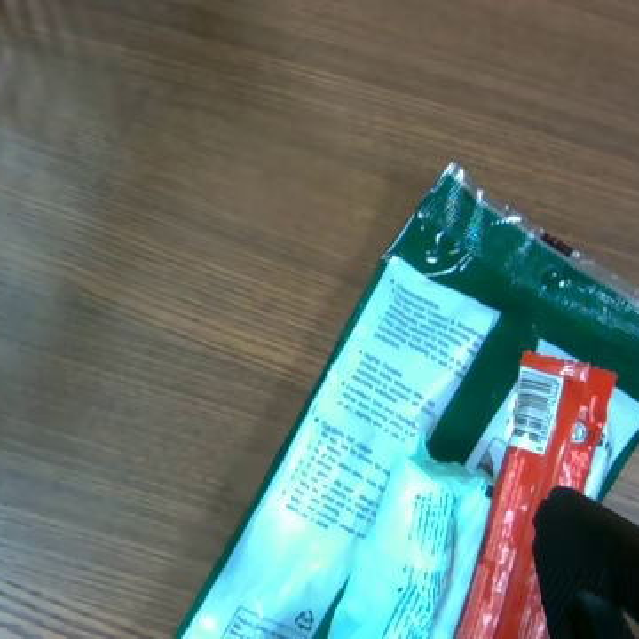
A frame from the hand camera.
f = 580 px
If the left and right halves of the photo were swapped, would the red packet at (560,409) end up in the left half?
Yes
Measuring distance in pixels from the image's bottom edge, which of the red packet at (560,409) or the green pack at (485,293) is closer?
The red packet
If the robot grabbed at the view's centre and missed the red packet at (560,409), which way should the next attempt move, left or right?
Right
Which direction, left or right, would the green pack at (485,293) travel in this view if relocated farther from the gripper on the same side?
Right
